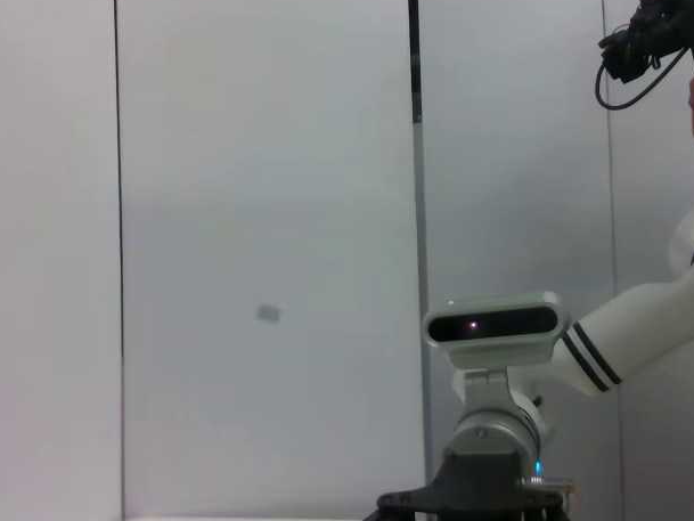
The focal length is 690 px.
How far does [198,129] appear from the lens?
0.862m

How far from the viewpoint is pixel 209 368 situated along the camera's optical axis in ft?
2.819

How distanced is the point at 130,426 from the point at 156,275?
18.9cm

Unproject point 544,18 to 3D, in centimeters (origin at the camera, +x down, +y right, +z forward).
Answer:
(-30.8, 25.1, 89.5)

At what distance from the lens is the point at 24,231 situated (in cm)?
66.6

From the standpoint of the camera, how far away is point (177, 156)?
2.824 ft

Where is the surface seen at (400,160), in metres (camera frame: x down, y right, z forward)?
(-0.125, 0.067, 0.867)

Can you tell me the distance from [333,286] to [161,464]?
0.997 ft

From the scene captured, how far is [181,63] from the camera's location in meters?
0.863

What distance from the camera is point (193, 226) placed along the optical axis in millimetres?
861

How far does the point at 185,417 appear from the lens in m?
0.858

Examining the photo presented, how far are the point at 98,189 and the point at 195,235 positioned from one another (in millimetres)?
125

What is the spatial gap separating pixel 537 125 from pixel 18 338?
64.6cm

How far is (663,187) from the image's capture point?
0.900 metres

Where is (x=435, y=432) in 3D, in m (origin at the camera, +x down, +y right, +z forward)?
(0.215, 0.111, 0.869)

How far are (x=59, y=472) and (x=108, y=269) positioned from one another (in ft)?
0.765

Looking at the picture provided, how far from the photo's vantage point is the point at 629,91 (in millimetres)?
900

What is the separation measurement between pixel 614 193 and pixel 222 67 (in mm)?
520
